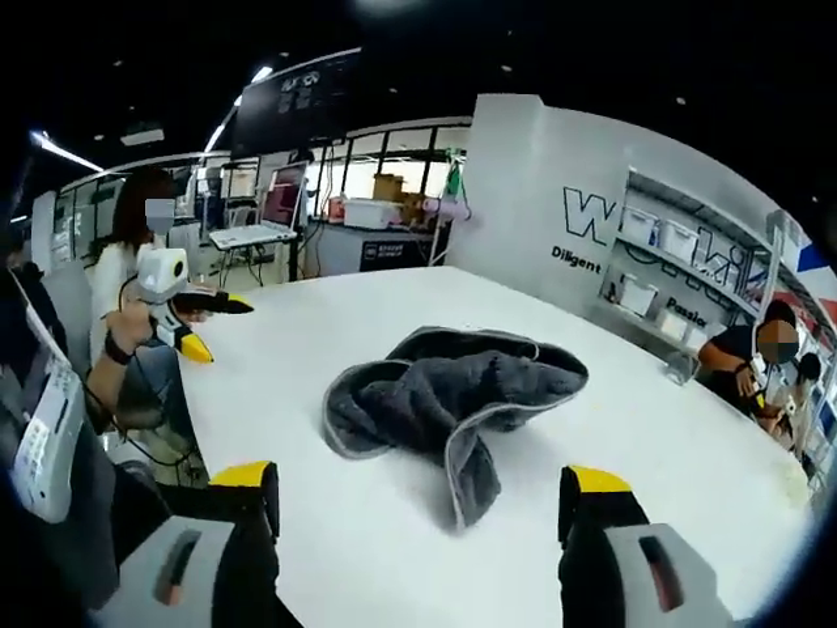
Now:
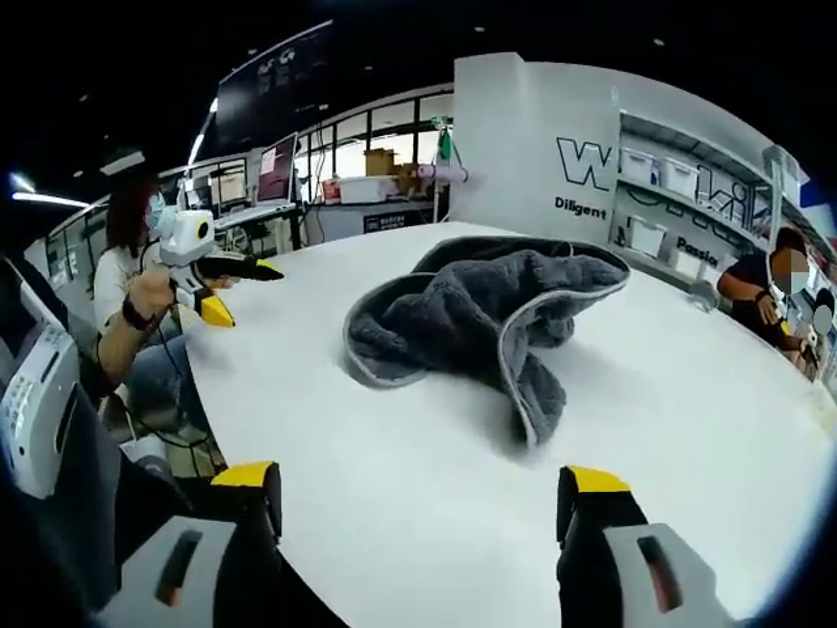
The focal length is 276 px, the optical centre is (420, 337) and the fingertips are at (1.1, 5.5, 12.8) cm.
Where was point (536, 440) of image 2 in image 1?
[464, 524]
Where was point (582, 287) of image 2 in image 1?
[535, 397]
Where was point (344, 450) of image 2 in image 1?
[314, 507]
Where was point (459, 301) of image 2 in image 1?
[422, 399]
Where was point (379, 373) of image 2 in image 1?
[349, 444]
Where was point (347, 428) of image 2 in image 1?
[317, 489]
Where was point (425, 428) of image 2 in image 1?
[380, 499]
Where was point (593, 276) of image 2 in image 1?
[548, 386]
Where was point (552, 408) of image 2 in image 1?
[486, 497]
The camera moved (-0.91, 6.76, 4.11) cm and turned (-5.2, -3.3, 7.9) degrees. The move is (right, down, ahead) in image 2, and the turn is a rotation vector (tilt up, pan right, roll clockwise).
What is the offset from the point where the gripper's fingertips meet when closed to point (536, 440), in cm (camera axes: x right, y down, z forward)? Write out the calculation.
In image 1: (464, 524)
Lens distortion: too large to triangulate
Depth by eye: about 17.4 cm
Right of the camera: about 8.3 cm
Down from the camera: about 7.3 cm
From the fingertips = (right, down, depth) - fingertips = (8.3, 7.3, 17.4) - (1.1, 5.5, 12.8) = (7.2, 1.8, 4.6) cm
Between the fingers? no
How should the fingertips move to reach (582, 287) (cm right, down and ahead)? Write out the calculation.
In image 1: (535, 397)
Lens distortion: too large to triangulate
Depth by eye: about 22.9 cm
Right of the camera: about 15.6 cm
Down from the camera: about -4.8 cm
From the fingertips = (right, down, depth) - fingertips = (15.6, -4.8, 22.9) - (1.1, 5.5, 12.8) = (14.5, -10.3, 10.1) cm
Between the fingers? no
